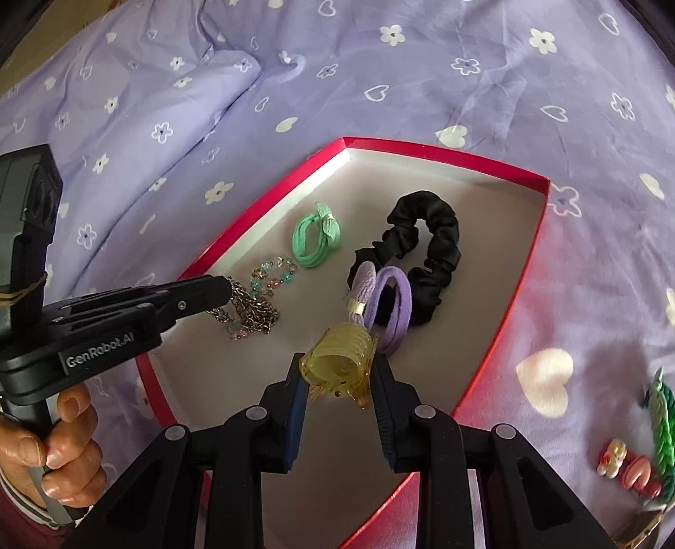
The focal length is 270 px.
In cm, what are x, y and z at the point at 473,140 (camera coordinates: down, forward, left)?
(-14.8, 24.5, -14.6)

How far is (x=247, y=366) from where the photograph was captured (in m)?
0.164

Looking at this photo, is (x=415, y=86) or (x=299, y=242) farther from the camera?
(x=415, y=86)

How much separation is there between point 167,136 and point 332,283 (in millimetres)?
499

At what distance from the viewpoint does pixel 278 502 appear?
100 millimetres

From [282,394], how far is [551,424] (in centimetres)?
12.6

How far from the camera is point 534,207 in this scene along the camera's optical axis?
0.164 meters

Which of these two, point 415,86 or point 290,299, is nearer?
point 290,299

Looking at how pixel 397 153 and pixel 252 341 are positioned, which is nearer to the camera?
pixel 252 341

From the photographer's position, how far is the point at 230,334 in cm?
18.3

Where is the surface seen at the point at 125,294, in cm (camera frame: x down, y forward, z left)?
(1.2, 14.6, 14.5)

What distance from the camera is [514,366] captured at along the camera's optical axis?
112 mm

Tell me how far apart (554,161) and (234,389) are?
1.099 feet

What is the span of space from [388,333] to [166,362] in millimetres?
182

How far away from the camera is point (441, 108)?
281mm

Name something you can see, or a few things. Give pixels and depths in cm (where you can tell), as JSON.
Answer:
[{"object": "bed", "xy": [376, 97], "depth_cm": 33.0}, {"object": "silver chain", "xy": [247, 312]}, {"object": "beaded bracelet", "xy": [274, 272]}]

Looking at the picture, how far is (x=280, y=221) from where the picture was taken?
25.2 cm

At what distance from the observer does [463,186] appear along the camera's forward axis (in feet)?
0.667
